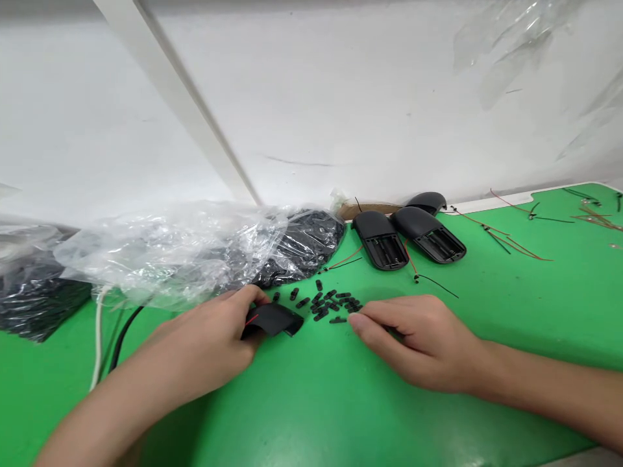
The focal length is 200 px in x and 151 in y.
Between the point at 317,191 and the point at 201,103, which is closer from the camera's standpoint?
the point at 201,103

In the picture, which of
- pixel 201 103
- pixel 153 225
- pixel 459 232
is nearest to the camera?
pixel 201 103

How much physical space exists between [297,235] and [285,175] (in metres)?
0.118

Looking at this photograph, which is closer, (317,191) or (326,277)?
(326,277)

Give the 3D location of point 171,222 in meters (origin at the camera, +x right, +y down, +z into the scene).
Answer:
(-0.156, -0.017, 0.258)

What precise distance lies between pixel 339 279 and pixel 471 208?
30.8cm

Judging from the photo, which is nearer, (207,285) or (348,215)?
(207,285)

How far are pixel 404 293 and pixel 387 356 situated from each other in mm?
138

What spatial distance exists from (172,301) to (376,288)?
0.785 feet

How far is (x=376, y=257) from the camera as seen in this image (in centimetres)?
28.3

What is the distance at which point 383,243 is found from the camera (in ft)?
0.996

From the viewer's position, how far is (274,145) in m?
0.269

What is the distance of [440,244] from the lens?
289mm

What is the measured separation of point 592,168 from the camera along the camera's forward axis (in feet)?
1.330

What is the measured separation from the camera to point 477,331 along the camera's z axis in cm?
20.4

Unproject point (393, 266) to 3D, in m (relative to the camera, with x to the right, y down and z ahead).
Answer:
(0.116, 0.061, 0.274)

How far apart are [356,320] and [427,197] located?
0.315 metres

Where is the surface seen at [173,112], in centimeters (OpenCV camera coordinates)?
(-13.1, -15.6, 21.8)

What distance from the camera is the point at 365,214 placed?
0.325 meters

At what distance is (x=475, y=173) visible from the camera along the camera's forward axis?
1.154ft

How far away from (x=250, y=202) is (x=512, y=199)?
1.600ft

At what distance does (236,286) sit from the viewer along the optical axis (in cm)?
28.0

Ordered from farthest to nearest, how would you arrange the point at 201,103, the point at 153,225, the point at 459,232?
1. the point at 459,232
2. the point at 153,225
3. the point at 201,103
